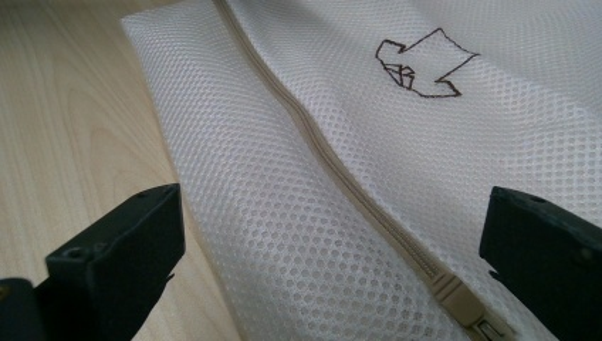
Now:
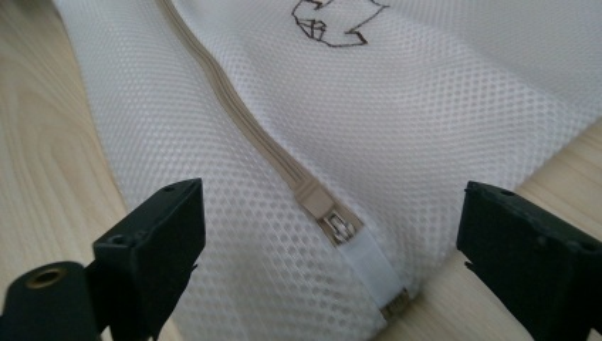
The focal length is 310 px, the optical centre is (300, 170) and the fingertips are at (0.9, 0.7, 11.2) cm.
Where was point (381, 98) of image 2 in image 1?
[487, 162]
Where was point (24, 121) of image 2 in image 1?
[98, 162]
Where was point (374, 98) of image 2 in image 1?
[479, 161]
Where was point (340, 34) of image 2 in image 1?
[430, 83]
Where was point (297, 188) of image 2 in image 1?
[433, 283]
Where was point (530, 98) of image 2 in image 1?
out of view
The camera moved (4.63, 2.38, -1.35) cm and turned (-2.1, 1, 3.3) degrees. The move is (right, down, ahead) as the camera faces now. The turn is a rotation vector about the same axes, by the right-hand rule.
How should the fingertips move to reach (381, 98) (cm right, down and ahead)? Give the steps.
Same point in image 1: (487, 162)
Lens distortion: small
Without the rotation = (487, 162) rotated by (2.1, -1, -3.3) degrees = (479, 140)
Disparity in x = 479 - 381 = 98 px
Pixels from centre = 479 - 300 = 179 px
Depth = (focal length * move right - pixels from centre * move ahead) / disparity = (310 * 4.63 - 179 * (-1.35)) / 98 = (1435.3 - (-241.65)) / 98 = 1676.95 / 98 = 17.1 cm
Right of the camera = (x - centre x) * depth / focal length = (381 - 300) * 17.1 / 310 = 4.5 cm
Down from the camera = (y - centre y) * depth / focal length = (98 - 170) * 17.1 / 310 = -4.0 cm
From the fingertips = (right, down, depth) - fingertips = (4.5, -4.0, 17.1) - (0.9, 0.7, 11.2) = (3.6, -4.7, 5.9) cm
Would the fingertips close on that exact spot? no
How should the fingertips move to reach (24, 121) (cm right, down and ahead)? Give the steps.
Same point in image 1: (98, 162)
Lens distortion: small
Without the rotation = (98, 162) rotated by (2.1, -1, -3.3) degrees = (90, 162)
Disparity in x = 90 - 24 = 66 px
Pixels from centre = 90 - 300 = -210 px
Depth = (focal length * move right - pixels from centre * move ahead) / disparity = (310 * 4.63 - (-210) * (-1.35)) / 66 = (1435.3 - 283.5) / 66 = 1151.8 / 66 = 17.5 cm
Right of the camera = (x - centre x) * depth / focal length = (24 - 300) * 17.5 / 310 = -15.6 cm
Down from the camera = (y - centre y) * depth / focal length = (121 - 170) * 17.5 / 310 = -2.8 cm
From the fingertips = (right, down, depth) - fingertips = (-15.6, -2.8, 17.5) - (0.9, 0.7, 11.2) = (-16.5, -3.5, 6.3) cm
Would the fingertips close on that exact spot? no
